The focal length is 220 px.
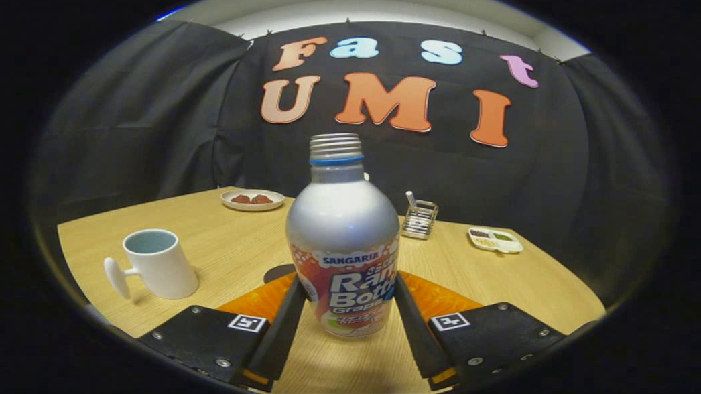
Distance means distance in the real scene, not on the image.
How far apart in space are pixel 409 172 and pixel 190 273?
0.701m

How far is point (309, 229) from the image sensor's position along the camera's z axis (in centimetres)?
9.9

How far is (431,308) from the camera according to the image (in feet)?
0.301

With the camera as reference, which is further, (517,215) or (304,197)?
(517,215)

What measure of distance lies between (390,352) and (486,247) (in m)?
0.389

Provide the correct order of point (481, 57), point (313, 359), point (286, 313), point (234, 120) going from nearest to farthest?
point (286, 313) → point (313, 359) → point (481, 57) → point (234, 120)

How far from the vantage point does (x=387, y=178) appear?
0.765 meters

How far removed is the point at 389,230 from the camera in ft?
0.346

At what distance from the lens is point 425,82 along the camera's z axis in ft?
2.119

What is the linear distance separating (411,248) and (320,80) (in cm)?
74.6

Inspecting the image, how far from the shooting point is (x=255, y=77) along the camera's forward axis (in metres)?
0.761

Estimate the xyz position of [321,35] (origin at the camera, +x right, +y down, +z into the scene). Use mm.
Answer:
(-116, -781, 674)

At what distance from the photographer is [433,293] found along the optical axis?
108mm

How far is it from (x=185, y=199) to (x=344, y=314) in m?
0.689

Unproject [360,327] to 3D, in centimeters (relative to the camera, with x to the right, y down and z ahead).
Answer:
(0.8, 10.1, 12.4)

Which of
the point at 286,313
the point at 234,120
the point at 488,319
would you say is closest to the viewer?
the point at 488,319

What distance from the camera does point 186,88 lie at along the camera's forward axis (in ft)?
1.919

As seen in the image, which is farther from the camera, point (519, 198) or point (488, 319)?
point (519, 198)

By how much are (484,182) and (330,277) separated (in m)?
0.760

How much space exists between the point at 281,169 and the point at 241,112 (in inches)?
13.61

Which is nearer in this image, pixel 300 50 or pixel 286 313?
pixel 286 313

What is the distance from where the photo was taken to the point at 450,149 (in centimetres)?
68.2

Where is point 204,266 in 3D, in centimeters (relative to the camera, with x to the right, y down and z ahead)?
(-21.2, 11.6, 25.4)
